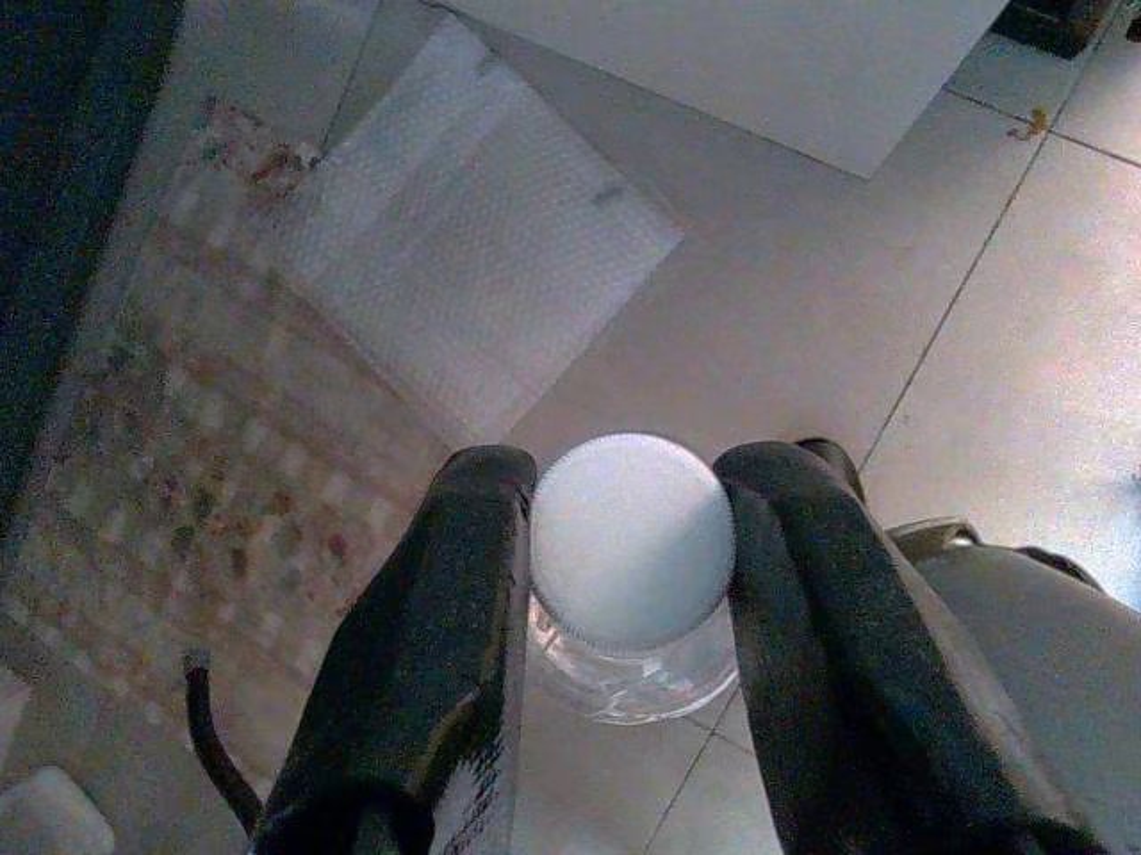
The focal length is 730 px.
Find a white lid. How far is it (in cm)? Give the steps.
Location: (632, 517)
Edges: (632, 435), (632, 649)
Apparent size = 649 - 435 = 214 px
Real size ≈ 2.5 cm
Distance = focal length × real size / apparent size = 730 × 2.5 / 214 = 8.5 cm
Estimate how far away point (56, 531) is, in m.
0.80
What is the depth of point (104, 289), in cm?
75.9
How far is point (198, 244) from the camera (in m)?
0.73
